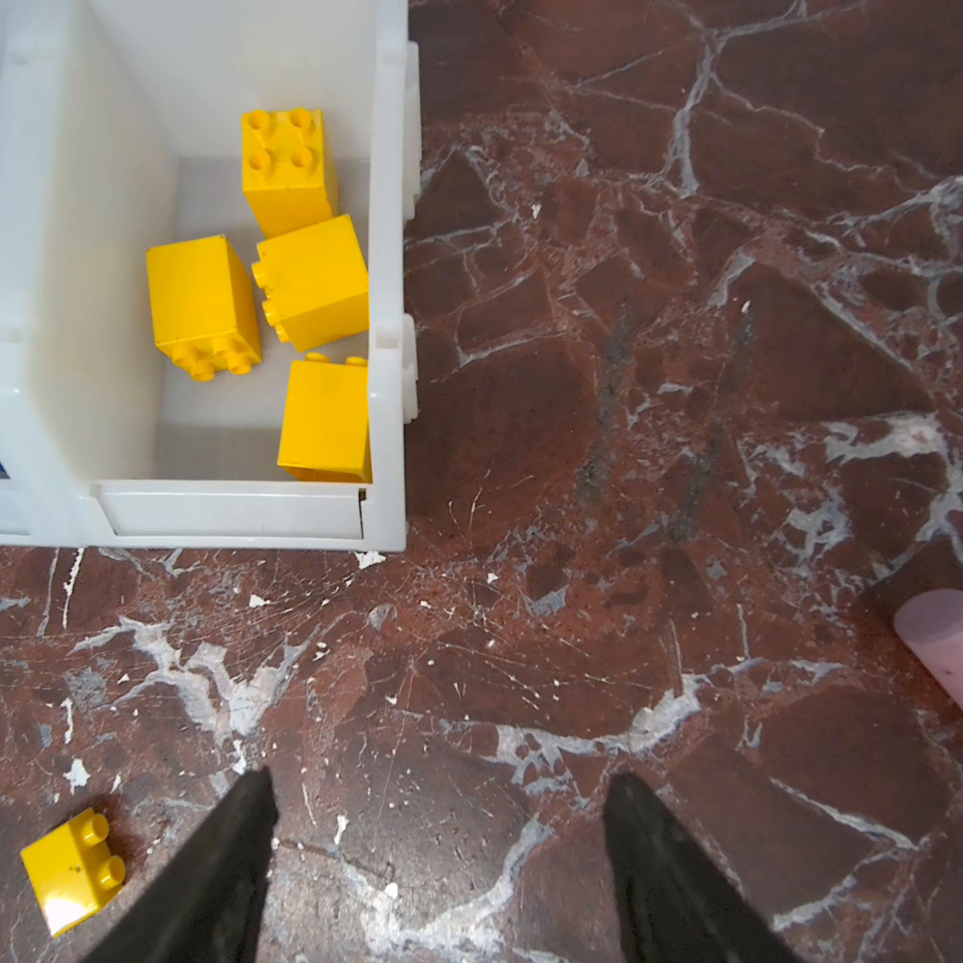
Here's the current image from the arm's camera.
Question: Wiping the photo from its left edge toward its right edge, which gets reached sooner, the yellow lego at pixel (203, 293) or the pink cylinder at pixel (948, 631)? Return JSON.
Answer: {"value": "the yellow lego"}

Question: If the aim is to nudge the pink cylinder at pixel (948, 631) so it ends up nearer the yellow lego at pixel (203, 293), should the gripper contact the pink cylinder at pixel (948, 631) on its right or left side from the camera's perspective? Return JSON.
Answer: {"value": "right"}

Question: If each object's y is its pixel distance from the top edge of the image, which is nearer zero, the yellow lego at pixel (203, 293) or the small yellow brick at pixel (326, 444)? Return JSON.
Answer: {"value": "the yellow lego"}

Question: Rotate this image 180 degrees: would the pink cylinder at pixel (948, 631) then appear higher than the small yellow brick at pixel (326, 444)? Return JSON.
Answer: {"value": "yes"}

